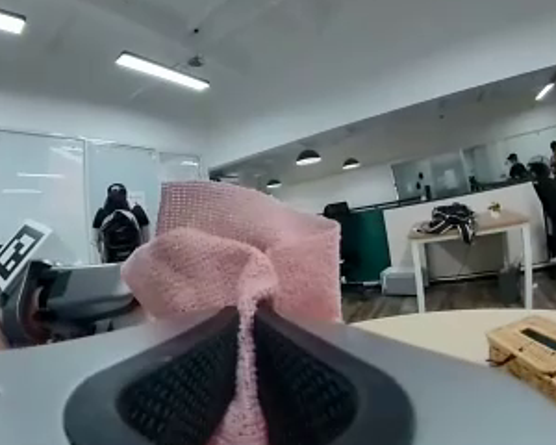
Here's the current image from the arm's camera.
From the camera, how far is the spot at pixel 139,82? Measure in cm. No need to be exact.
359
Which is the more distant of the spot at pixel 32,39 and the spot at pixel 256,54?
spot at pixel 256,54
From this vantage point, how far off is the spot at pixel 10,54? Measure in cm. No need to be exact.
209
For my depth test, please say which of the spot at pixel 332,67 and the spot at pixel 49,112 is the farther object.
spot at pixel 332,67
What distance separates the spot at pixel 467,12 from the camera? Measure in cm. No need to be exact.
247
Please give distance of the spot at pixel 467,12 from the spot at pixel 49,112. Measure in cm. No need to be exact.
532
